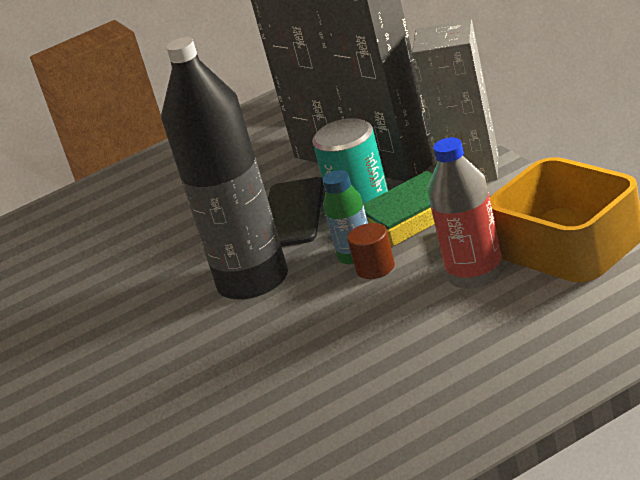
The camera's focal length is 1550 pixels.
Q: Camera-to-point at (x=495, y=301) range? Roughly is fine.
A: Seen from the camera, the point at (x=495, y=301) lies at a depth of 5 ft.
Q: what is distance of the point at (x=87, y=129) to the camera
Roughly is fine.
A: The camera is separated from the point at (x=87, y=129) by 13 ft.
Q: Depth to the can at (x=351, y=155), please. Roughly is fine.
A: The can at (x=351, y=155) has a depth from the camera of 6 ft.
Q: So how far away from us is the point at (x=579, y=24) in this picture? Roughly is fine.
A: The camera sees the point at (x=579, y=24) at a depth of 14 ft.
